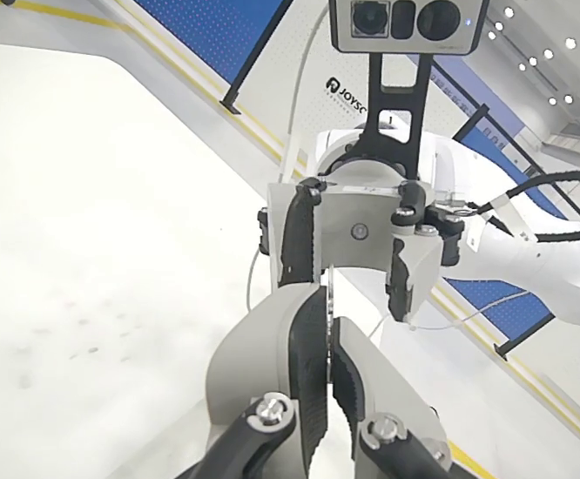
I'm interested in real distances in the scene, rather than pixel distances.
### Judging from the image, how far is the spot at pixel (490, 357) from the spot at pixel (252, 60)?
291 centimeters

### Is the spot at pixel (554, 111) out past 1000 centimeters from the camera? (yes/no)
no

### By what amount is the spot at pixel (550, 140) deeper than the spot at pixel (252, 60)?
424 centimeters

### please estimate depth for the spot at pixel (490, 357)
323 centimeters

### Camera-wise, the spot at pixel (151, 259) or the spot at pixel (477, 374), which is closer?
the spot at pixel (151, 259)

### Estimate the camera's range to the spot at pixel (487, 324).
336 centimeters

